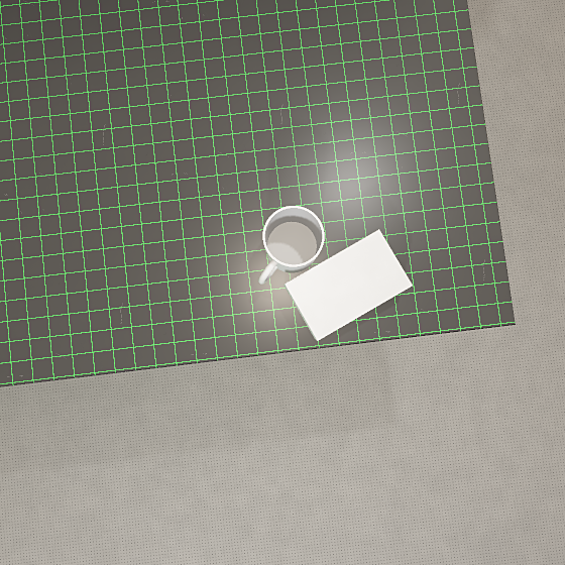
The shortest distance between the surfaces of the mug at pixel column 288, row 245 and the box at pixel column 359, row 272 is 0.6 cm.
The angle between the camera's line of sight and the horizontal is 87°.
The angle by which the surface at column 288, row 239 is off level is 0°.
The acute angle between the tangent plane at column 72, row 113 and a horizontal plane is 0°.
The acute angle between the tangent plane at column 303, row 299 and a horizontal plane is 0°.
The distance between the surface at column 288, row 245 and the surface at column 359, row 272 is 12.8 cm.
